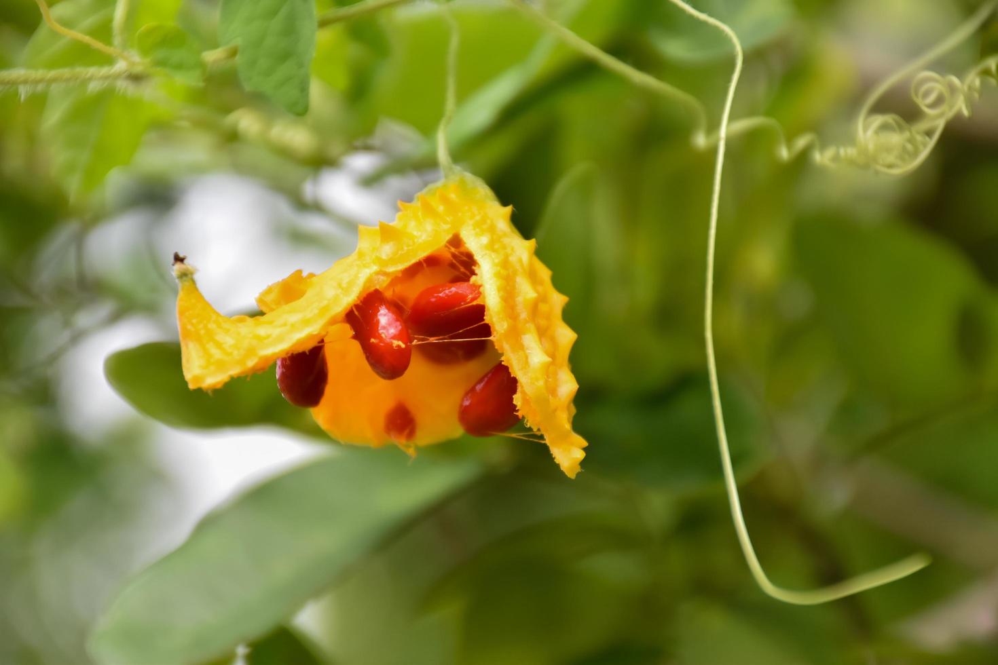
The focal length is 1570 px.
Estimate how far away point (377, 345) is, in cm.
22.4
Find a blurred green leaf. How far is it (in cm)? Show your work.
Pixel: (197, 406)
Edges: (104, 370), (313, 424)
Apparent size = √((313 - 104)² + (424 - 370)²) = 216 px
Real size ≈ 3.9 cm
Depth = focal length × real size / apparent size = 1570 × 3.9 / 216 = 28.3 cm
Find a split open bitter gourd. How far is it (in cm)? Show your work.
Pixel: (407, 332)
Edges: (180, 332), (575, 335)
Apparent size = √((575 - 180)² + (335 - 332)²) = 395 px
Real size ≈ 5.8 cm
Depth = focal length × real size / apparent size = 1570 × 5.8 / 395 = 23.1 cm
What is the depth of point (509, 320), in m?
0.22
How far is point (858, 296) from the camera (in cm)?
34.6
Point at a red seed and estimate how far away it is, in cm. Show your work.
Pixel: (381, 335)
Edges: (365, 295), (397, 377)
Apparent size = √((397 - 365)² + (377 - 295)²) = 88 px
Real size ≈ 1.3 cm
Depth = focal length × real size / apparent size = 1570 × 1.3 / 88 = 23.2 cm
